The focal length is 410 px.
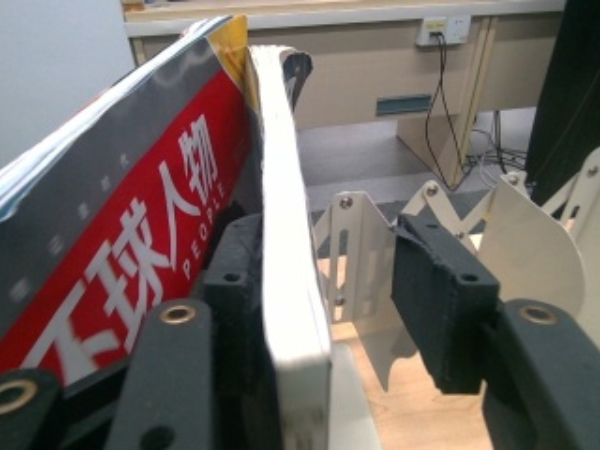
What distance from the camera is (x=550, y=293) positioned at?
0.28m

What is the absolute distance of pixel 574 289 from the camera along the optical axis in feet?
0.84

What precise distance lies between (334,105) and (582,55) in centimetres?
76.7

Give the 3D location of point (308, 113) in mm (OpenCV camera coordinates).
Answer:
(30, -411, 1501)

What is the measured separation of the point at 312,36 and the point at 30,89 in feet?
2.97

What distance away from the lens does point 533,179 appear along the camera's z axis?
1.48 metres

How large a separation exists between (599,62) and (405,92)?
1.888 ft

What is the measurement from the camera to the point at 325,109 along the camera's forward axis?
150.2 centimetres

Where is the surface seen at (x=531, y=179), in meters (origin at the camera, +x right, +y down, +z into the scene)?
(0.843, -0.167, 1.498)

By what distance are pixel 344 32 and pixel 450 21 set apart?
36.7cm

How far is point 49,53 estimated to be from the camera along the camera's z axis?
46.76 inches

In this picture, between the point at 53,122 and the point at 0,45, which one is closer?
the point at 0,45

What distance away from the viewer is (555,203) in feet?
1.11

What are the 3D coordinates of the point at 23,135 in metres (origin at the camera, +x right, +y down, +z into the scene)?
(-0.919, -0.296, 1.318)

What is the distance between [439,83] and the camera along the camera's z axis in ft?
4.99

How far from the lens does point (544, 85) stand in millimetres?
1337

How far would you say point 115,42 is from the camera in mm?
1204

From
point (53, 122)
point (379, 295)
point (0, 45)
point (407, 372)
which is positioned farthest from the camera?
point (53, 122)

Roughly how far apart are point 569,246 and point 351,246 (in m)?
0.14

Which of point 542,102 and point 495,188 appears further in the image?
point 542,102

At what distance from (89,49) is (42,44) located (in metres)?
0.13

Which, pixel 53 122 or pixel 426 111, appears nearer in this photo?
pixel 53 122

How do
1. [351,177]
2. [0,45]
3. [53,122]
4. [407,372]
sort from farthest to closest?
1. [351,177]
2. [53,122]
3. [0,45]
4. [407,372]
